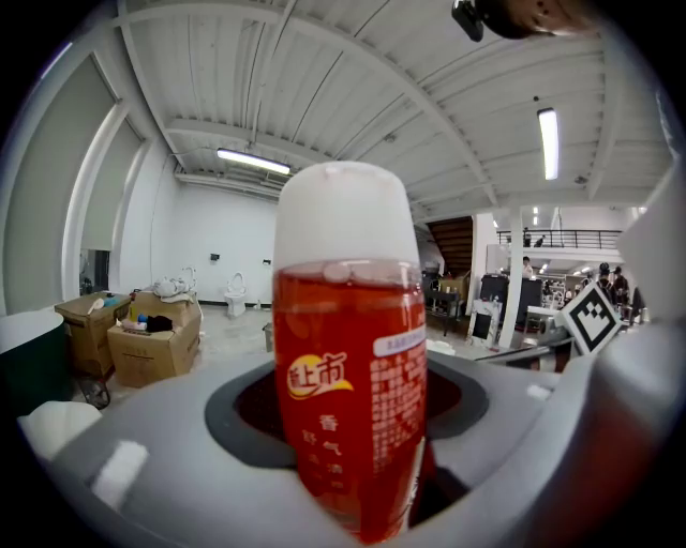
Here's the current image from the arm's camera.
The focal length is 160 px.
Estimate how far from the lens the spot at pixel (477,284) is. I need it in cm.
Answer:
I'd estimate 300.4 cm.
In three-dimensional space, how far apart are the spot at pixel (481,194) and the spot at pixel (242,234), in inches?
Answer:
roughly 195.4 in
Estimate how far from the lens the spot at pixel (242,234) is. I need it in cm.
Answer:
About 307.5 cm from the camera.
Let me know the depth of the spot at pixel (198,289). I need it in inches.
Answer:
Its depth is about 104.4 in.
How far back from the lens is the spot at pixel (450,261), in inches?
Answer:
Estimated at 175.9 in.
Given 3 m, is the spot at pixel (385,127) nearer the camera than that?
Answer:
yes
